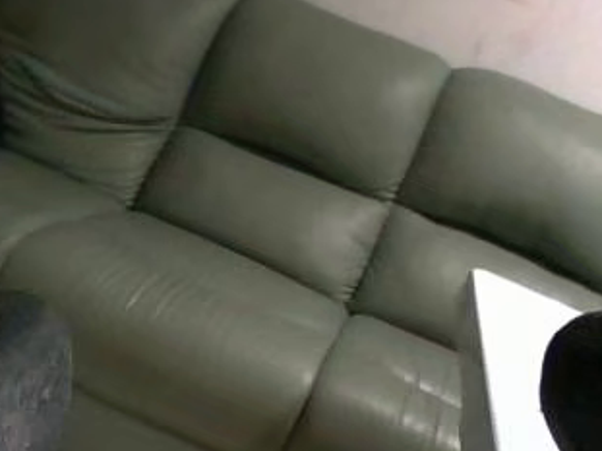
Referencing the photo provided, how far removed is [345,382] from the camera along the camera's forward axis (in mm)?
1114

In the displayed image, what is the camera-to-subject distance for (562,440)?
10.1 centimetres

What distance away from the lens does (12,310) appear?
3.57 inches

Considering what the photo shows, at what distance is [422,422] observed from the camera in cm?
110.0
